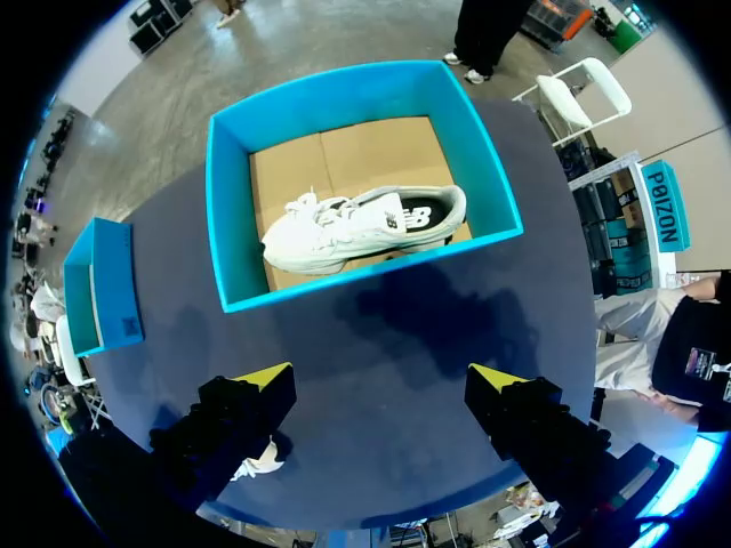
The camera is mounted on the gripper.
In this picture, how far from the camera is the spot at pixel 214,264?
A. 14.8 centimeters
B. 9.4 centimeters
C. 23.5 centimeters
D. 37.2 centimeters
C.
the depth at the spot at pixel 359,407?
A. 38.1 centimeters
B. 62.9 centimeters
A.
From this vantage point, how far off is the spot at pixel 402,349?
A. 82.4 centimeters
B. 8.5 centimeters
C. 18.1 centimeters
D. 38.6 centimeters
D.
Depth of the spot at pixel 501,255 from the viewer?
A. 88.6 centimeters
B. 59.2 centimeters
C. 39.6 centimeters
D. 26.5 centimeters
C.
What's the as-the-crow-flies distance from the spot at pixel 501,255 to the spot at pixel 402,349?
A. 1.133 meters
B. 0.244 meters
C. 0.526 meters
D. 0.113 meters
B.
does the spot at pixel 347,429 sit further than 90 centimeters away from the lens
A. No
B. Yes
A.
